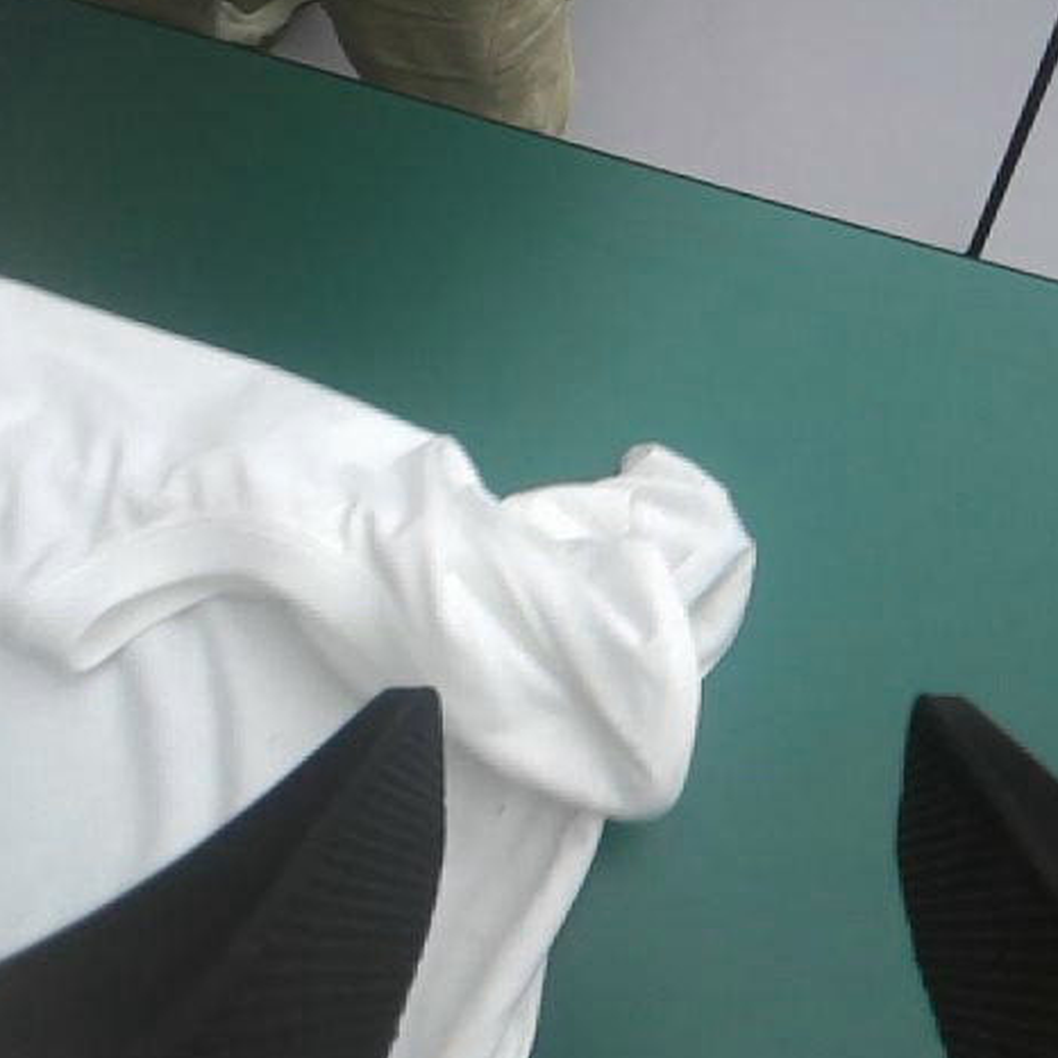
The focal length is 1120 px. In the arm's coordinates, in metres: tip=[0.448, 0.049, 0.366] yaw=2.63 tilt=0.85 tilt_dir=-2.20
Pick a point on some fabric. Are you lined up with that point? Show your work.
Fabric: at (198, 550)
Spot straight below the gripper: (544, 963)
Offset right in the image ~ -0.126 m
Offset up in the image ~ 0.120 m
Image right, in the arm's axes = (cos(yaw), sin(yaw)) = (cos(2.63), sin(2.63)) = (-0.872, 0.490)
Image up, in the arm's axes = (-sin(yaw), cos(yaw)) = (-0.490, -0.872)
Move = offset right * image right + offset up * image up = -0.126 * (-0.872, 0.490) + 0.120 * (-0.490, -0.872) = (0.051, -0.166) m
Goal = tip + move = (0.448, 0.049) + (0.051, -0.166) = (0.499, -0.117) m
Length of the move = sqrt(0.051**2 + (-0.166)**2) = 0.174 m
Lined up (within 0.02 m)? 0.174 >= 0.02, so no
